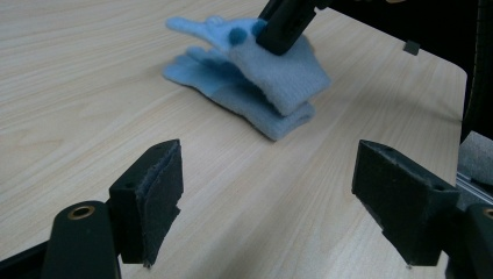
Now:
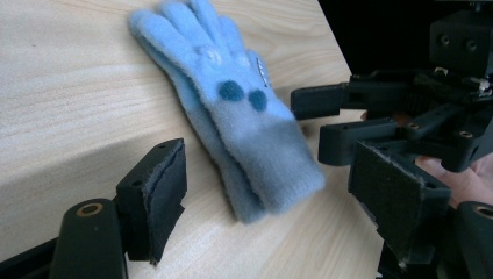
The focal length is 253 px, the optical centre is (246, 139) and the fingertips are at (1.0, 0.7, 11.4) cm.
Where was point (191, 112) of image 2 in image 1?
[214, 95]
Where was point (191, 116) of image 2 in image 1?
[215, 98]
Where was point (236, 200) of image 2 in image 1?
[262, 126]
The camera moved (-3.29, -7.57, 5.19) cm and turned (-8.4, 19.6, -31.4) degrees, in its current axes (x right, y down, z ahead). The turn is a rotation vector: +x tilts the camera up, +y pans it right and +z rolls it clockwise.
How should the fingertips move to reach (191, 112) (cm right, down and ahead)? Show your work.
In image 1: (214, 95)
Lens distortion: small
Corrected for the turn = (214, 95) rotated by (8.4, -19.6, 31.4) degrees = (163, 14)
Disparity in y = 14 − 112 = -98 px
Pixels from centre = 14 − 139 = -125 px
Depth = (focal length × move down − pixels from centre × move ahead) ÷ disparity = (253 × (-7.57) − (-125) × 5.19) ÷ (-98) = (-1915.21 − (-648.75)) ÷ (-98) = -1266.46 ÷ (-98) = 12.9 cm
Right of the camera = (x − centre x) × depth ÷ focal length = (191 − 246) × 12.9 ÷ 253 = -2.8 cm
Down from the camera = (y − centre y) × depth ÷ focal length = (112 − 139) × 12.9 ÷ 253 = -1.4 cm
Offset = (right, down, depth) − fingertips = (-2.8, -1.4, 12.9) − (1.0, 0.7, 11.4) = (-3.8, -2.1, 1.5) cm
Between the fingers? no
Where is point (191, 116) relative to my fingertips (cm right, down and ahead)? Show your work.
In image 1: (215, 98)
Lens distortion: small
Corrected for the turn = (215, 98) rotated by (8.4, -19.6, 31.4) degrees = (163, 18)
Disparity in y = 18 − 116 = -98 px
Pixels from centre = 18 − 139 = -121 px
Depth = (focal length × move down − pixels from centre × move ahead) ÷ disparity = (253 × (-7.57) − (-121) × 5.19) ÷ (-98) = (-1915.21 − (-627.99)) ÷ (-98) = -1287.22 ÷ (-98) = 13.1 cm
Right of the camera = (x − centre x) × depth ÷ focal length = (191 − 246) × 13.1 ÷ 253 = -2.8 cm
Down from the camera = (y − centre y) × depth ÷ focal length = (116 − 139) × 13.1 ÷ 253 = -1.2 cm
Offset = (right, down, depth) − fingertips = (-2.8, -1.2, 13.1) − (1.0, 0.7, 11.4) = (-3.8, -1.9, 1.7) cm
Between the fingers? no
